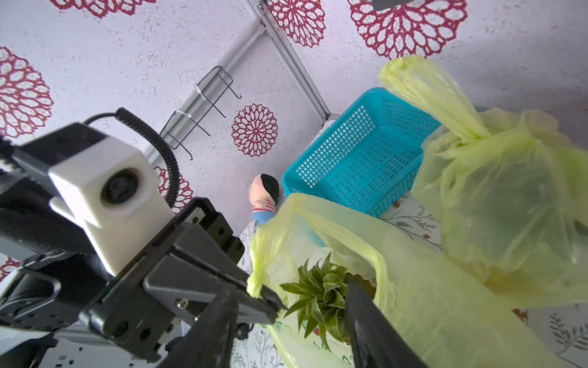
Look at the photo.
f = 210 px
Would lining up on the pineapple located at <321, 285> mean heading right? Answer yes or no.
yes
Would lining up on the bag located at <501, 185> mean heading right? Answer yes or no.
yes
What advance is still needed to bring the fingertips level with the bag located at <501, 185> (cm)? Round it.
10 cm
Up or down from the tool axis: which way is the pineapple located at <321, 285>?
down
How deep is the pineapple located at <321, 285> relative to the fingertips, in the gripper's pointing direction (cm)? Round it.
12 cm
